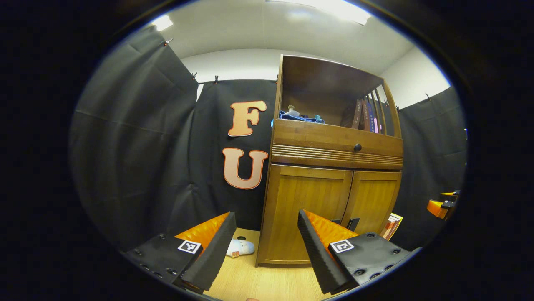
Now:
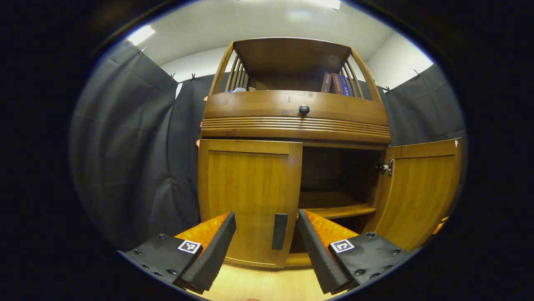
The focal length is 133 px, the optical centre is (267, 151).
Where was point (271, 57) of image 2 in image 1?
[310, 76]
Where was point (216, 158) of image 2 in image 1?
[287, 181]
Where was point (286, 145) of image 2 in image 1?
[343, 172]
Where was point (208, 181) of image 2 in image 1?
[276, 200]
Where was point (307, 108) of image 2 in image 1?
[360, 146]
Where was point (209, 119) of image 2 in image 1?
[280, 145]
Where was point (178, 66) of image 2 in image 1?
[196, 64]
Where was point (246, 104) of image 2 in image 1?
[315, 136]
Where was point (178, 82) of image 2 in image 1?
[199, 83]
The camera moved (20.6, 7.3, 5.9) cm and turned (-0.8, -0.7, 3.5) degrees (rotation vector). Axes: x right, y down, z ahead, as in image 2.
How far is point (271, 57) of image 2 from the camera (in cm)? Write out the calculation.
Same point in image 1: (310, 76)
Lens distortion: too large to triangulate
Depth by eye ≈ 56.1 cm
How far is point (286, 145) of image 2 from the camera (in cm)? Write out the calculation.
Same point in image 1: (343, 172)
Lens distortion: too large to triangulate
Depth by eye ≈ 31.2 cm
